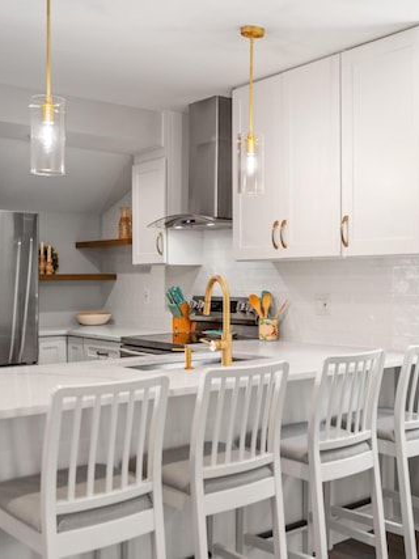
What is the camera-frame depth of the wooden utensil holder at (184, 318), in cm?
496.5
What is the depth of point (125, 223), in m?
5.74
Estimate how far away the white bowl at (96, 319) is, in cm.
588.9
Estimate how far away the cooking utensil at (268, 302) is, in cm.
441.8
